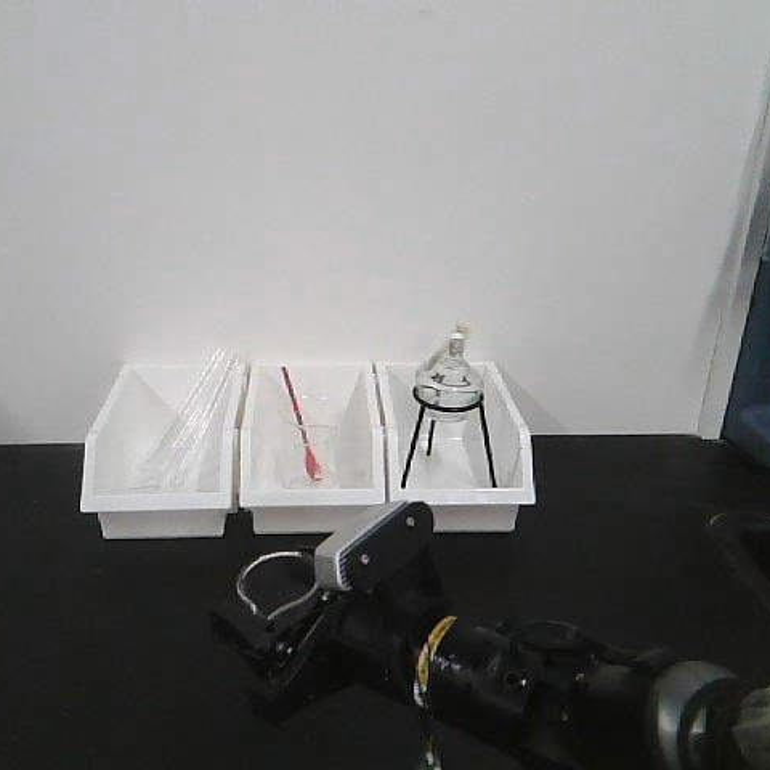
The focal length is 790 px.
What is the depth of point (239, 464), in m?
0.84
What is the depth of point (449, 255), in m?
0.96
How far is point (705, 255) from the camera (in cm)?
98.3
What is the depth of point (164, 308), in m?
0.97
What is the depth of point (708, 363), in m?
1.04
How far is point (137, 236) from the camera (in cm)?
93.9
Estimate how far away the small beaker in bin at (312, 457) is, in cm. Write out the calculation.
True size ≈ 7.0 cm
Edge pixels: (284, 457), (340, 457)
Apparent size = 340 − 284 = 56 px
Depth = focal length × true size / apparent size = 790 × 7.0 / 56 = 98.8 cm
